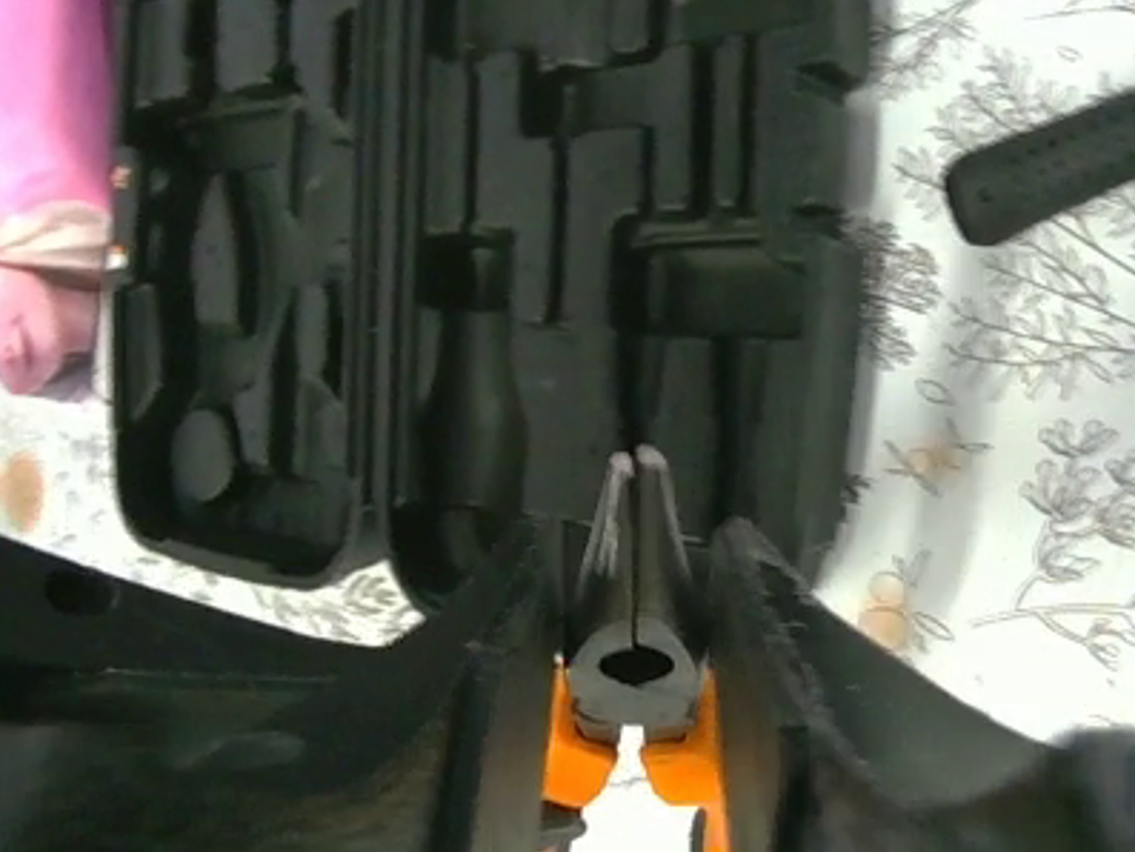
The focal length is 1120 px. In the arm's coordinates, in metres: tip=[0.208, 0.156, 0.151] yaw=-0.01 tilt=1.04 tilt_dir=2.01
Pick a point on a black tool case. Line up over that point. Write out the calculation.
Black tool case: at (478, 175)
Going straight down, the gripper lands at: (633, 535)
Gap right in the picture ≈ -0.142 m
Gap up in the picture ≈ 0.086 m
Picture right, in the arm's axes = (cos(yaw), sin(yaw)) = (cos(-0.01), sin(-0.01)) = (1.000, -0.010)
Picture up, in the arm's axes = (-sin(yaw), cos(yaw)) = (0.010, 1.000)
Move = gap right × picture right + gap up × picture up = -0.142 × (1.000, -0.010) + 0.086 × (0.010, 1.000) = (-0.141, 0.087) m
Goal = tip + move = (0.208, 0.156) + (-0.141, 0.087) = (0.067, 0.243) m
Distance to move = √((-0.141)² + 0.087²) = 0.166 m
Lined up before moving (within 0.02 m)? 0.166 ≥ 0.02, so no
